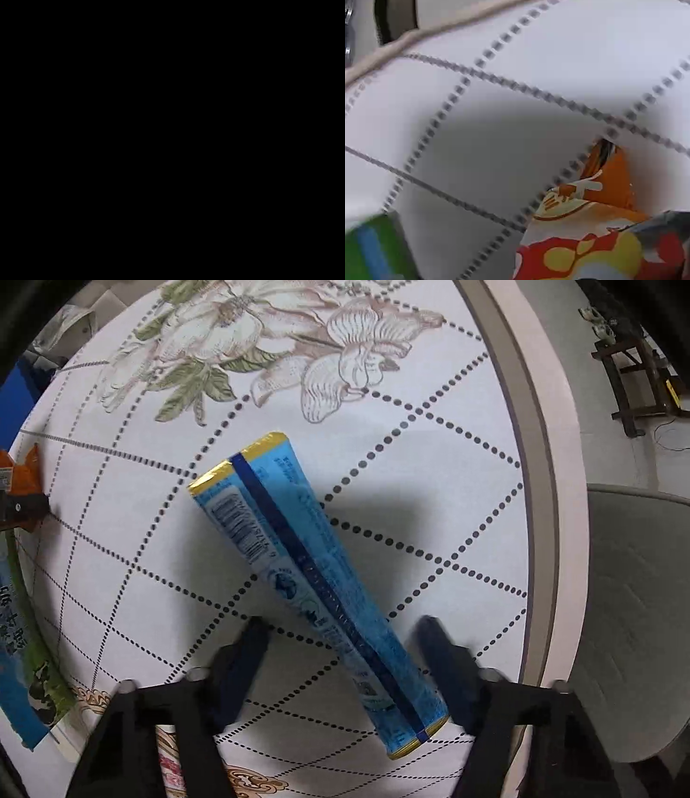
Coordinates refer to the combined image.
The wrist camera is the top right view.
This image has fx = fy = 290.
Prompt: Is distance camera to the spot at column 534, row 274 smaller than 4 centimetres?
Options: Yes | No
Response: No

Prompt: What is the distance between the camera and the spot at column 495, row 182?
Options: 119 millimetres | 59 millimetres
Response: 119 millimetres

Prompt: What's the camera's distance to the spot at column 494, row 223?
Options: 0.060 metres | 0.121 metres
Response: 0.121 metres

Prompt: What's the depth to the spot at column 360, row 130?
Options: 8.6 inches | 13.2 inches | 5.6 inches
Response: 5.6 inches

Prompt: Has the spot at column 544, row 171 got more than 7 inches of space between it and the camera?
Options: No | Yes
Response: No

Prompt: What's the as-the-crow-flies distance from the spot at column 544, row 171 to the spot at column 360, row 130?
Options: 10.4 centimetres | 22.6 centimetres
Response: 10.4 centimetres

